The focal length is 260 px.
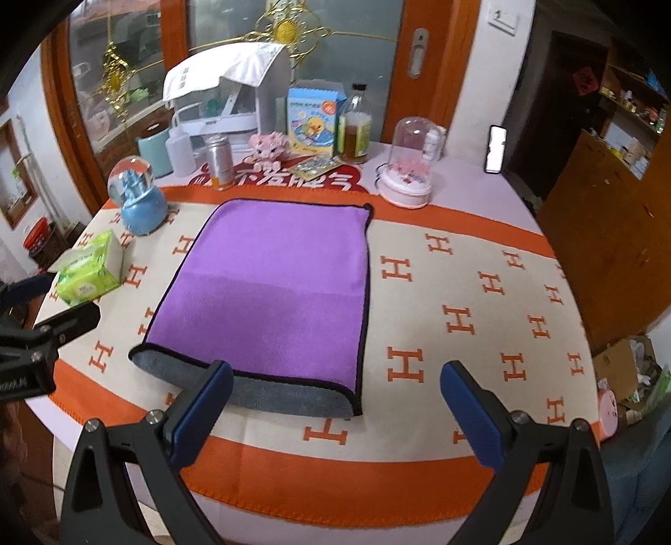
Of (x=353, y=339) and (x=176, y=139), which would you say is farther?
(x=176, y=139)

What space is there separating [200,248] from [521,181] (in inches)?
130.91

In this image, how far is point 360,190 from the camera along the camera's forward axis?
0.494 m

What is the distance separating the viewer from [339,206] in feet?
1.442

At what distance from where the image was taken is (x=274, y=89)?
0.508 m

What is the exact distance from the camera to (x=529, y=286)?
385 mm

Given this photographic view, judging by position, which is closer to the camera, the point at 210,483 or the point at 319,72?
the point at 210,483

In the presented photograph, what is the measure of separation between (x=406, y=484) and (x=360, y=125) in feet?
2.039

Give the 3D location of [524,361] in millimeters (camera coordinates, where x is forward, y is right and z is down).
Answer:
(301, 283, 110)

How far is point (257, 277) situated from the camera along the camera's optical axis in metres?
0.348

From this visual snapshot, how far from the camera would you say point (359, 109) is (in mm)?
453

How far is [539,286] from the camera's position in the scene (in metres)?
0.389

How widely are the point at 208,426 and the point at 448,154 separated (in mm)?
839

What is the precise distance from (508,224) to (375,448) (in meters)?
0.543

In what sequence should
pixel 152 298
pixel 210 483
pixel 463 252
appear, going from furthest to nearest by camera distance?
pixel 463 252 → pixel 152 298 → pixel 210 483

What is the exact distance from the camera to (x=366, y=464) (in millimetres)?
226

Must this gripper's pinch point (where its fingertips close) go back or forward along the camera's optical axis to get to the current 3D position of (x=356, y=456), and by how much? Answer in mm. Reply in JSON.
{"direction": "forward", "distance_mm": 102}

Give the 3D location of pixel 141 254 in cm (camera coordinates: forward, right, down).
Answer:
(36.3, -35.0, -6.0)

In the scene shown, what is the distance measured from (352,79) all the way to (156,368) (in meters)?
0.793

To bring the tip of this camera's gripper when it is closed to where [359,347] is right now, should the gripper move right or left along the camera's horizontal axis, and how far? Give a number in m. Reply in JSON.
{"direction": "right", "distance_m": 0.026}

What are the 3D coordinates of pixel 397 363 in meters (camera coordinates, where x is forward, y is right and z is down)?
(0.296, 0.074, 0.091)

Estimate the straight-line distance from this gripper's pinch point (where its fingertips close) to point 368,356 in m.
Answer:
0.181

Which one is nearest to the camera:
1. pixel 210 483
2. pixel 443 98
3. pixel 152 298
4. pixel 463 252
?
pixel 210 483

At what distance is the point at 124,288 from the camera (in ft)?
1.052

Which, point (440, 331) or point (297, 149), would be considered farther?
point (297, 149)

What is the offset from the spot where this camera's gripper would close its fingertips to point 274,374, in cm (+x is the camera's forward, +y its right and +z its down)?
(14.5, -7.1, 6.1)

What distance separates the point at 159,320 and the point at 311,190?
362 mm
